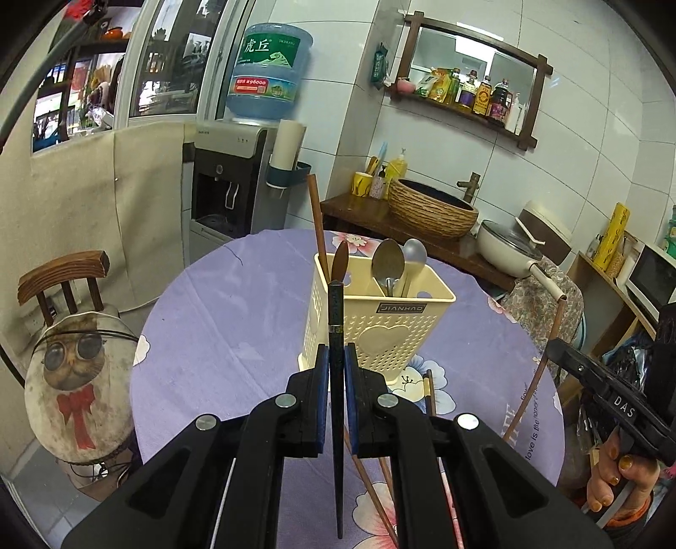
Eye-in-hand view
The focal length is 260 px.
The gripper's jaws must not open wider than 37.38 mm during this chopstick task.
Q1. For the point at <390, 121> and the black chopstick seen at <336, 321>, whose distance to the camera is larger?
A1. point at <390, 121>

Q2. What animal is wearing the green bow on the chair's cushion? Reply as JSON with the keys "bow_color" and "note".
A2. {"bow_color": "red", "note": "The bow on the cushion is red, not green; it is below a furry animal face with big round eyes."}

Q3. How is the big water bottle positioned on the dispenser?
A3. It is sitting upside down on top of the dispenser.

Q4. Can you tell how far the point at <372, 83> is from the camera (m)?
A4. 0.825

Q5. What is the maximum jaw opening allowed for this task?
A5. 37.38 mm

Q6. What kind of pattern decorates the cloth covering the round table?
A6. Large flowers

